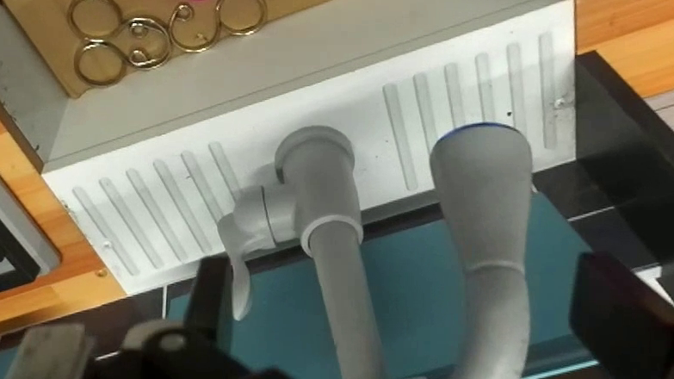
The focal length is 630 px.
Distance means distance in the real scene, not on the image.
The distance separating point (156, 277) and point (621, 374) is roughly 14 inches.
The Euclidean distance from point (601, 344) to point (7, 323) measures 16 inches.
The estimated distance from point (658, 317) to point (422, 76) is 10 inches.
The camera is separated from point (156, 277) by 17 inches.
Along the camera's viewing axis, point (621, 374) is 6 inches out.
